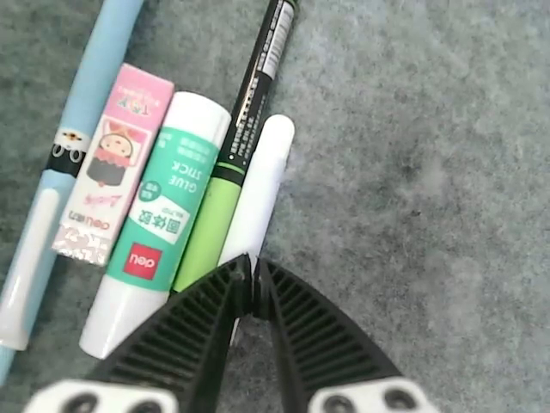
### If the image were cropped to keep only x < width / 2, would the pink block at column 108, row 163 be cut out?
no

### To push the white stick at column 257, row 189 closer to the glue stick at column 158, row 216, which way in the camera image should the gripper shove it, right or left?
left

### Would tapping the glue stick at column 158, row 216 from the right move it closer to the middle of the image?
no

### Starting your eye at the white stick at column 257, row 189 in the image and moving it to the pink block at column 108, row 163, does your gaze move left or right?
left

